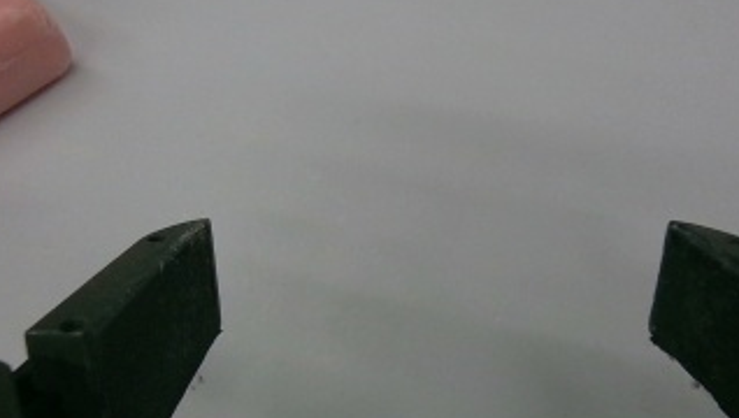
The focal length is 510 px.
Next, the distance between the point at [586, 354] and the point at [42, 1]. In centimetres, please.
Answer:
23.2 cm.
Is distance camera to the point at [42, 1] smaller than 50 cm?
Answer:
Yes.
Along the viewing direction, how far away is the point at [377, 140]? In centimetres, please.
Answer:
15.6 cm.
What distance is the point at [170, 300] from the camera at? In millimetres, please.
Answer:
77 mm.
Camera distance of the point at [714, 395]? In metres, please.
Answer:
0.076 m.
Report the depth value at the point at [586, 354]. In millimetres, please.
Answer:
117 mm.
